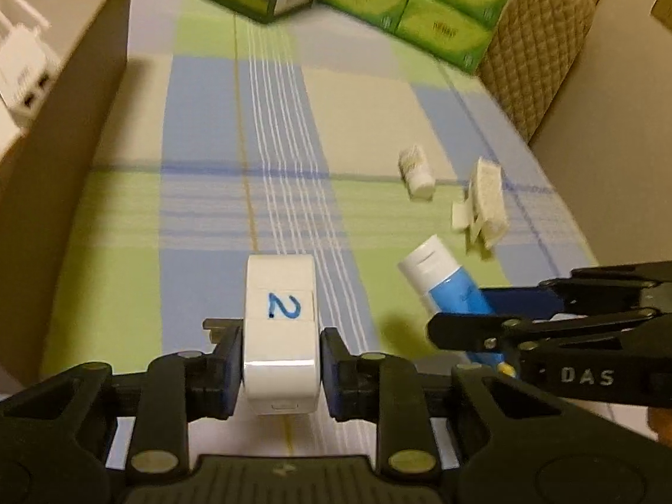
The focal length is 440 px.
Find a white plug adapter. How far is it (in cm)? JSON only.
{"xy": [279, 327], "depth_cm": 13.3}
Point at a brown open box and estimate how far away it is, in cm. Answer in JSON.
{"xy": [71, 138], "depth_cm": 26.3}
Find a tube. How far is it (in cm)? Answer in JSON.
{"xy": [443, 282], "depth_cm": 22.2}
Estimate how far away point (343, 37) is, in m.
0.567
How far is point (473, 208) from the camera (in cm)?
38.2
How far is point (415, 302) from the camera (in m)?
0.330
